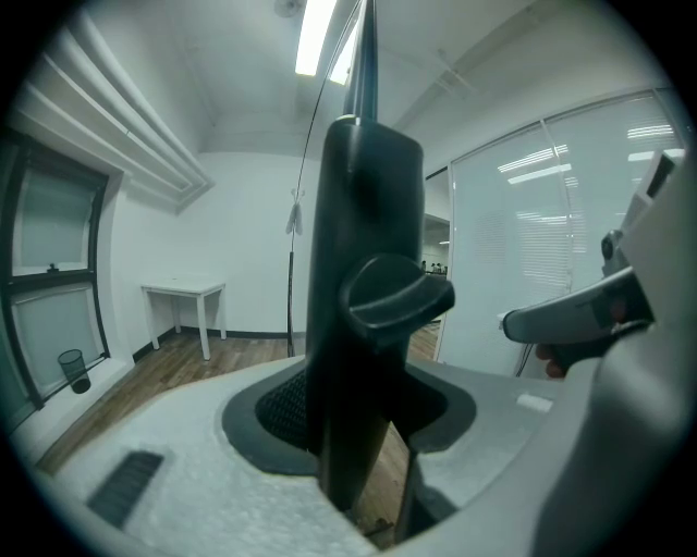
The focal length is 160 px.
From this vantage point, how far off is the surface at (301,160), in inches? 78.3in
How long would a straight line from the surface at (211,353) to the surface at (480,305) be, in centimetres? 291.3cm
